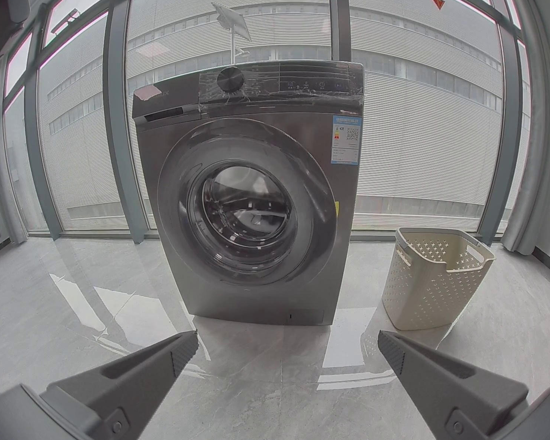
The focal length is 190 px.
estimated depth of the spot at (185, 125) (cm): 43.1
washing machine (x, y): (253, 188)
farther object (the spot at (118, 186) | the spot at (441, 313)): spot at (118, 186)
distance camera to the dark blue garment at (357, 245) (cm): dark blue garment not found
